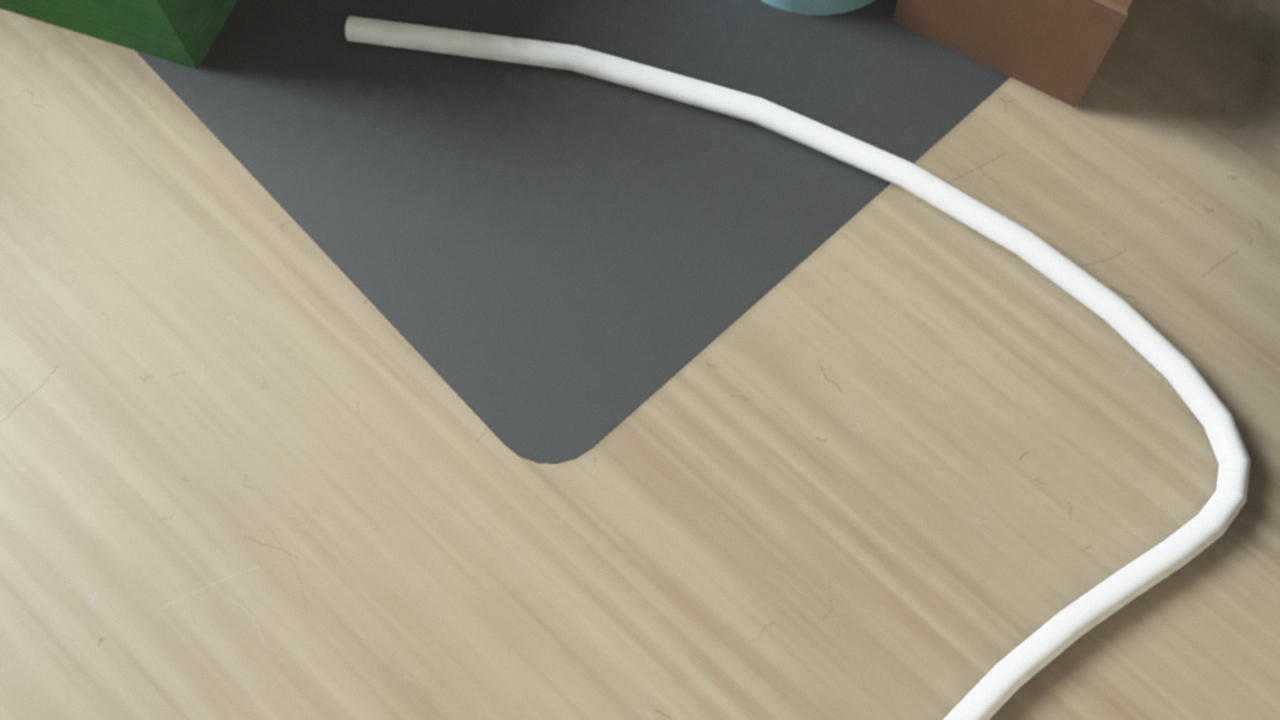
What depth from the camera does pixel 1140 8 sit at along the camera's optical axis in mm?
306

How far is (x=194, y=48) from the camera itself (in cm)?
29.8

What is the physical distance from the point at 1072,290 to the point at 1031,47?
5.8 centimetres

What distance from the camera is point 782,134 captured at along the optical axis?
0.956ft

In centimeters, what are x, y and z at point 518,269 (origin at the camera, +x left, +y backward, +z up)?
(2.8, -28.2, 2.1)

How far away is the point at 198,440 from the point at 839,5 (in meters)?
0.182

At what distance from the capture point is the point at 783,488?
0.862 feet

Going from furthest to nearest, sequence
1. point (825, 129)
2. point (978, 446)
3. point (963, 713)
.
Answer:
point (825, 129)
point (978, 446)
point (963, 713)

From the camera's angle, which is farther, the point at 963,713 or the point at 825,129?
the point at 825,129

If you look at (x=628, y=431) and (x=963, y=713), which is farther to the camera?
(x=628, y=431)

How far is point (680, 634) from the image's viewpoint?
0.252 meters

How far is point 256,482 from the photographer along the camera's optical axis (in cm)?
26.4

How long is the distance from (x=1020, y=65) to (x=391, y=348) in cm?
16.1

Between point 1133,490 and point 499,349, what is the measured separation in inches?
5.49

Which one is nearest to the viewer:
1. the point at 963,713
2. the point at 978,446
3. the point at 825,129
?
the point at 963,713

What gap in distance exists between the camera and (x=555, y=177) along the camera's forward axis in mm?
290

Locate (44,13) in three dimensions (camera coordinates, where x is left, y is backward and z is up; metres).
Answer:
(0.146, -0.303, 0.085)

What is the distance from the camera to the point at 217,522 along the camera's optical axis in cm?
26.1

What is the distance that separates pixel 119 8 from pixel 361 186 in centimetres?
6.9

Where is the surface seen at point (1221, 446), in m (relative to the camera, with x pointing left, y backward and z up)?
(-0.122, -0.260, -0.018)

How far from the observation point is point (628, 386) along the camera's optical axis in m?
0.271
